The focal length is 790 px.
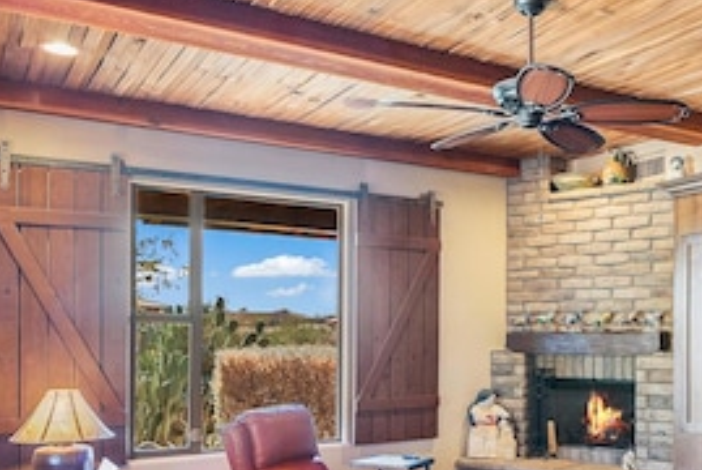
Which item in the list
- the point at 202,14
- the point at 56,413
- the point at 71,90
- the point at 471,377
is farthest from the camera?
the point at 471,377

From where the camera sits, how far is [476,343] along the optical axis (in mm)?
6159

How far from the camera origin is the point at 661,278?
5107 mm

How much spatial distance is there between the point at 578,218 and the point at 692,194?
1068 millimetres

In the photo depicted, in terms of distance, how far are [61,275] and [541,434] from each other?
11.4ft

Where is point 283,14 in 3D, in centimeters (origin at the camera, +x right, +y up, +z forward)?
(-26, 93, 366)

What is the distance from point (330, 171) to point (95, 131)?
150 centimetres

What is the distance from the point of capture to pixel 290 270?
581 centimetres

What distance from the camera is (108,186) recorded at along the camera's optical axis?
5.21 metres

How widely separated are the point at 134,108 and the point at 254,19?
5.85ft

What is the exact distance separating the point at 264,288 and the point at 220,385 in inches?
28.7

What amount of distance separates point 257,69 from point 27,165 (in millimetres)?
1574

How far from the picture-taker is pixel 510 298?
246 inches

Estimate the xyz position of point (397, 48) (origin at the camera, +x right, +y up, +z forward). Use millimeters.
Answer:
(247, 867, 3901)

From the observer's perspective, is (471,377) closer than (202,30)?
No

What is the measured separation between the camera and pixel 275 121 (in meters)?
5.46

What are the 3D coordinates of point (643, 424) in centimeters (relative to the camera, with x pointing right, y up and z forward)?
(200, -129, 508)

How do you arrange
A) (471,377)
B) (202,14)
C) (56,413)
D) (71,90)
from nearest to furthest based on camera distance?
(202,14) < (56,413) < (71,90) < (471,377)

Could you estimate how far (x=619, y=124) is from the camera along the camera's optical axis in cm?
349

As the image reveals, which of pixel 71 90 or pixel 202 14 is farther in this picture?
pixel 71 90

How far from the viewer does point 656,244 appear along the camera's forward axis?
5.17m

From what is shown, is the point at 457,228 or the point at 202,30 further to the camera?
the point at 457,228

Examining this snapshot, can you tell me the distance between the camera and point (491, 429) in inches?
229
